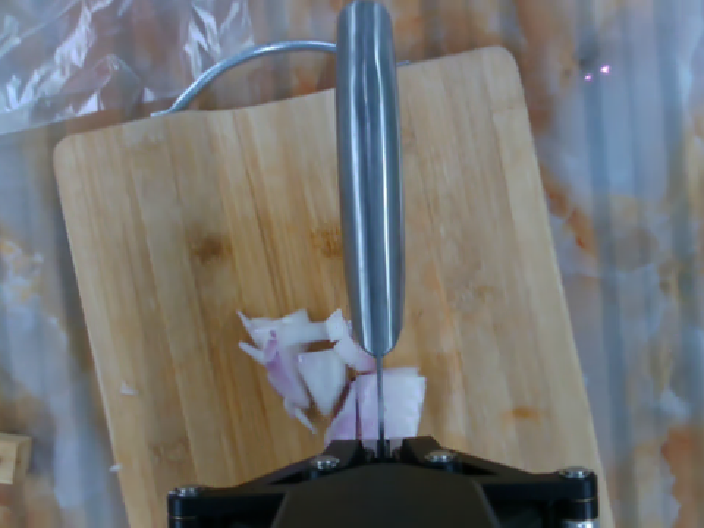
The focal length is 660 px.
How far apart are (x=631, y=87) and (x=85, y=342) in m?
0.314

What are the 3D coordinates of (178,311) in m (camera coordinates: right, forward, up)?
(-0.086, 0.336, -0.024)

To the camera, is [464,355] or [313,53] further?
[313,53]

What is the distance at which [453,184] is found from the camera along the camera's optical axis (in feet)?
1.074

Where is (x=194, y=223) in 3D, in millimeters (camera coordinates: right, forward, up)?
(-78, 335, 20)

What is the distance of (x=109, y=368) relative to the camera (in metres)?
0.338

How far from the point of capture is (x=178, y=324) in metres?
0.336

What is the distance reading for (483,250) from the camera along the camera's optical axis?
0.327 metres

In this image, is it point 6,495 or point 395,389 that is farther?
point 6,495

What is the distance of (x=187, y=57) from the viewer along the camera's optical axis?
1.146 feet

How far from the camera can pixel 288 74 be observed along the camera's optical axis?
350mm

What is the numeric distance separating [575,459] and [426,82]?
20.2cm

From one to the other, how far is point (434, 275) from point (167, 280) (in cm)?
13.3

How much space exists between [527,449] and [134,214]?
22.8 centimetres

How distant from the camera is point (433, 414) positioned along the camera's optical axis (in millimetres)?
328

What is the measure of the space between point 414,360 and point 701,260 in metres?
0.159

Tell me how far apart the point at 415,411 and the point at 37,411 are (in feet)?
0.653

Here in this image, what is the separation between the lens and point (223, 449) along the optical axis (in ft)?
1.096

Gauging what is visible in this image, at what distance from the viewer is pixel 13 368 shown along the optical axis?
358mm

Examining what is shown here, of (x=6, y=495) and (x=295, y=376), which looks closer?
(x=295, y=376)

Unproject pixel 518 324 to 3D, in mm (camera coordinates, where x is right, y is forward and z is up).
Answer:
(83, 326, -30)
